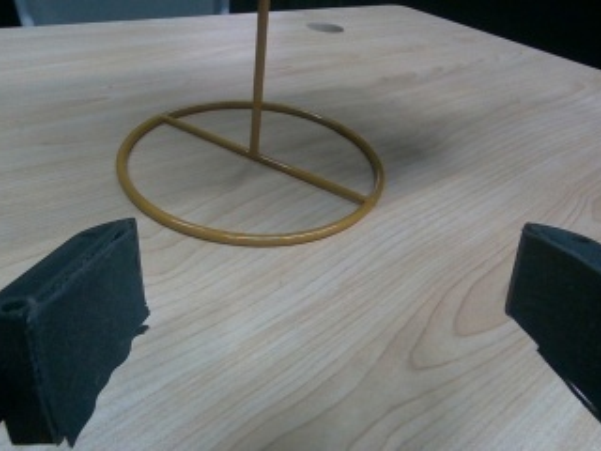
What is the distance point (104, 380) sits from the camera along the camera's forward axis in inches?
2.93

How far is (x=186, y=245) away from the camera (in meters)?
0.188

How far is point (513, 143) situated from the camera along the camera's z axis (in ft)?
1.053

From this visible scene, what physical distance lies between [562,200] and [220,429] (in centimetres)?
24.9

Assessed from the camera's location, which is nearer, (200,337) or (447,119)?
(200,337)

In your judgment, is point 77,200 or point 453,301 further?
point 77,200

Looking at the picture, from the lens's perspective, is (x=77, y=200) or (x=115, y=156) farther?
(x=115, y=156)

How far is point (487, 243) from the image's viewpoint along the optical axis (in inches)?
8.58

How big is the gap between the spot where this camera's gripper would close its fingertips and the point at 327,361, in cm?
5.6

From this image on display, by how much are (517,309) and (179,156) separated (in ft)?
0.676

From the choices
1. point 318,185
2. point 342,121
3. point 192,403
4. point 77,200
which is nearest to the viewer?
point 192,403

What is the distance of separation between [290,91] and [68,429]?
0.322 meters

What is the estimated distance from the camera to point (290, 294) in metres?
0.173

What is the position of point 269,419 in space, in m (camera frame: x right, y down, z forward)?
(-0.010, 0.063, 0.131)

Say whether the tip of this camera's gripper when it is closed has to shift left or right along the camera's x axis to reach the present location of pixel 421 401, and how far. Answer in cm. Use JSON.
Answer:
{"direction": "right", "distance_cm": 3.6}

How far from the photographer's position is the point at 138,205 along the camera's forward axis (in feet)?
0.667

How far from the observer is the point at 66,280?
6.5 centimetres

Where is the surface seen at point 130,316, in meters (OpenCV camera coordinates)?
(-0.035, 0.019, 0.084)

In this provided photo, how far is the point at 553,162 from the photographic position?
304 mm

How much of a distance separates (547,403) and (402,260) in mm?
80

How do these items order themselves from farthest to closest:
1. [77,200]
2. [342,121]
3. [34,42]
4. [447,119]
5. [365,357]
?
[34,42] > [447,119] > [342,121] > [77,200] > [365,357]

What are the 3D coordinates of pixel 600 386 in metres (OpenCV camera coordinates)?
(0.051, 0.028, 0.071)

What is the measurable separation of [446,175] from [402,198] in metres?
0.048

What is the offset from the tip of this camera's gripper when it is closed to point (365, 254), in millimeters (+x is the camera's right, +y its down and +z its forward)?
(25, 7, 86)

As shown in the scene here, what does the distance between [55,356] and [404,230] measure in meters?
0.183

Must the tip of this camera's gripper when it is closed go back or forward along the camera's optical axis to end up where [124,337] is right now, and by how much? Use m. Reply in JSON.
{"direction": "back", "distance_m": 0.032}

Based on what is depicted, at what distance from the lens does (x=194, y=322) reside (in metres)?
0.156
